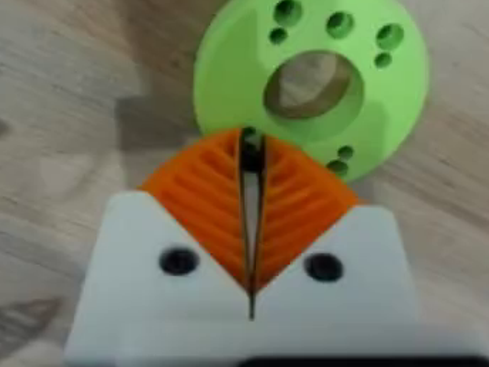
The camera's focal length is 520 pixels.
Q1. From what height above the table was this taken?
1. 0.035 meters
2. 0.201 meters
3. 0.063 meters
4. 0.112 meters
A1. 2.

